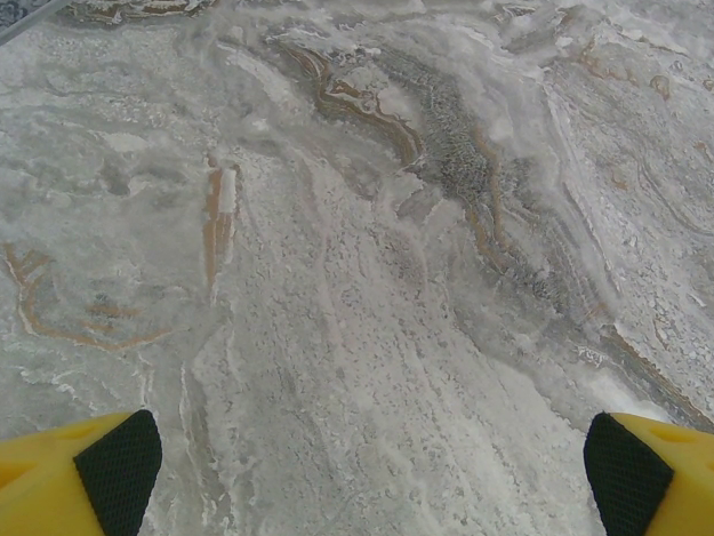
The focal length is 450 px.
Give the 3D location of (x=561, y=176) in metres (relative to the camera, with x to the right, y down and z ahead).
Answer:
(0.100, -0.045, 0.216)

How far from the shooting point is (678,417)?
0.191 m

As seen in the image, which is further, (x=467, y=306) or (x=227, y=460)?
(x=467, y=306)

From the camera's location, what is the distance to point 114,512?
7.9 centimetres

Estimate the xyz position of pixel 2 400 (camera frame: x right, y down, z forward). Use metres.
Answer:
(-0.118, 0.044, 0.150)

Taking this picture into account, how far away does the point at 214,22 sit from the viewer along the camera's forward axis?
0.206m

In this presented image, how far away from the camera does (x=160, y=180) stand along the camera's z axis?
0.181m

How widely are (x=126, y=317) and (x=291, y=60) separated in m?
0.134

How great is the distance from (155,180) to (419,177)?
4.38 inches

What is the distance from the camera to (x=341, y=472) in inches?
6.35

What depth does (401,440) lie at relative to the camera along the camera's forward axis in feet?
0.551

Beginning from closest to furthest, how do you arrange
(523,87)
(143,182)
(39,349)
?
1. (39,349)
2. (143,182)
3. (523,87)

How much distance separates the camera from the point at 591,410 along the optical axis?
18.5 centimetres

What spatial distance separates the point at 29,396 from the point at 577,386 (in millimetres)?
207

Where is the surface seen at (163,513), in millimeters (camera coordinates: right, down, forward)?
(-64, 82, 148)

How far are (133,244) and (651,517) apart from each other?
0.174 metres

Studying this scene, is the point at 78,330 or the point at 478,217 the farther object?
the point at 478,217

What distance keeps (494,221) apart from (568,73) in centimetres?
10.3

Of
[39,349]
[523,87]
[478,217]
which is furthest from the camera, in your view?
[523,87]

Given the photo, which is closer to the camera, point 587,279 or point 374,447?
point 374,447

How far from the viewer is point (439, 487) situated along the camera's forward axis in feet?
0.544

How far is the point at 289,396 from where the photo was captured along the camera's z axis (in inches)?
6.53

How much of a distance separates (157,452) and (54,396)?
8.5 centimetres
